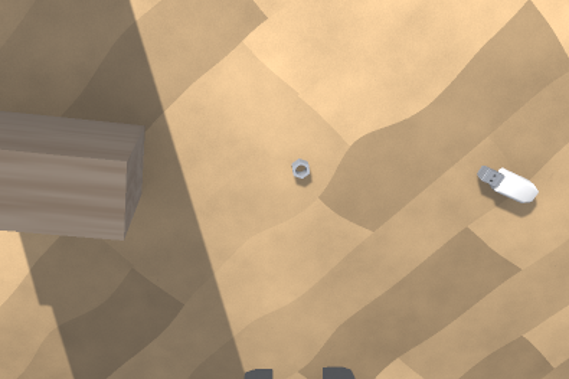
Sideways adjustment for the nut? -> Something like 18 mm to the right.
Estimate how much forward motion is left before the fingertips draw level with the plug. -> It's 161 mm.
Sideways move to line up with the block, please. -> About 107 mm to the left, I think.
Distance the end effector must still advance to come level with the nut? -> 165 mm ahead.
